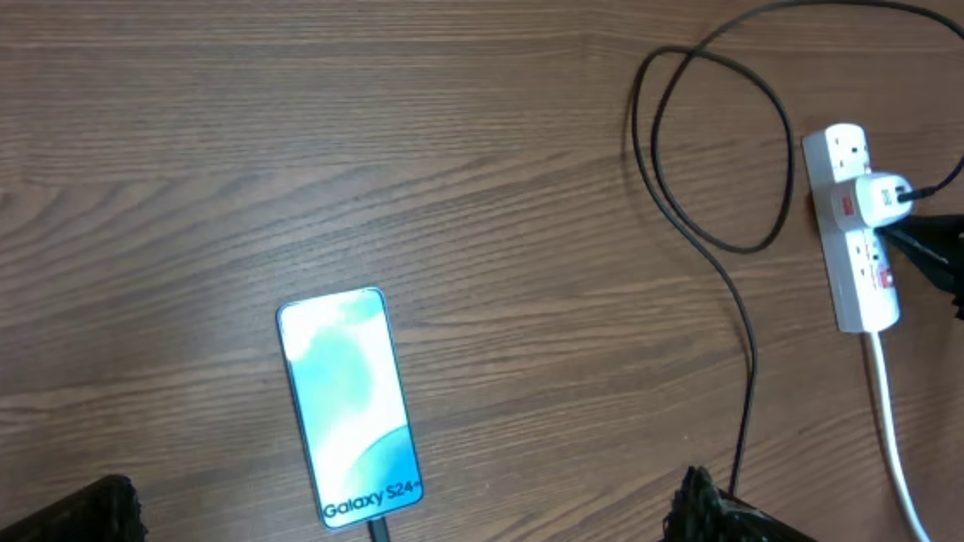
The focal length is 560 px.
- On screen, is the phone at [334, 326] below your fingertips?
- no
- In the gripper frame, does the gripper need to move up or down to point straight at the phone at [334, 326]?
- down
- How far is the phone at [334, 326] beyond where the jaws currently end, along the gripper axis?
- 0.274 meters
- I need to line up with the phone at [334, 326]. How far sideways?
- 0.055 meters left
